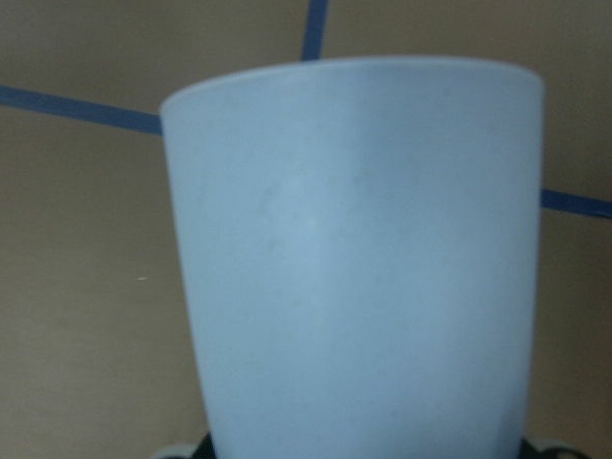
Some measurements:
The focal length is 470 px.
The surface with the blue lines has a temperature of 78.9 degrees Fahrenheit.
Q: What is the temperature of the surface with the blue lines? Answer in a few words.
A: 78.9 degrees Fahrenheit
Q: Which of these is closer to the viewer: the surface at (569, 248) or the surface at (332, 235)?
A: surface at (332, 235)
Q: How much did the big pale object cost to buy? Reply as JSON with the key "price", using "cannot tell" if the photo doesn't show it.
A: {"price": "cannot tell"}
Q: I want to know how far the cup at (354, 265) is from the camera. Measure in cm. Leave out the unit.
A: 8.8
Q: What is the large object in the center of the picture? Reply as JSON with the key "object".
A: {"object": "cup"}
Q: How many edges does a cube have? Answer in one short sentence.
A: A cube has twelve edges.
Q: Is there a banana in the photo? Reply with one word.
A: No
